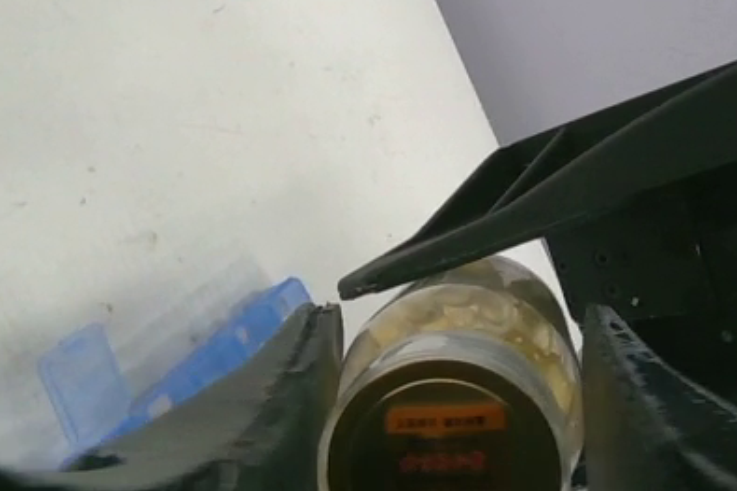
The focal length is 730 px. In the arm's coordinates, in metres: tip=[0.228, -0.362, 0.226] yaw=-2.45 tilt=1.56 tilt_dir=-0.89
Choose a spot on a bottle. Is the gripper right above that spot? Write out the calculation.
Bottle: pixel (452, 441)
Where the gripper would land: (467, 321)
Offset right in the picture ≈ -0.017 m
Offset up in the picture ≈ -0.034 m
Picture right, in the arm's axes = (cos(yaw), sin(yaw)) = (cos(-2.45), sin(-2.45)) = (-0.770, -0.638)
Picture up, in the arm's axes = (-sin(yaw), cos(yaw)) = (0.638, -0.770)
Move = offset right × picture right + offset up × picture up = -0.017 × (-0.770, -0.638) + (-0.034) × (0.638, -0.770) = (-0.009, 0.037) m
Goal = tip + move = (0.228, -0.362) + (-0.009, 0.037) = (0.219, -0.325) m
Distance to move = √((-0.009)² + 0.037²) = 0.038 m
Lined up (within 0.02 m)? 0.038 ≥ 0.02, so no
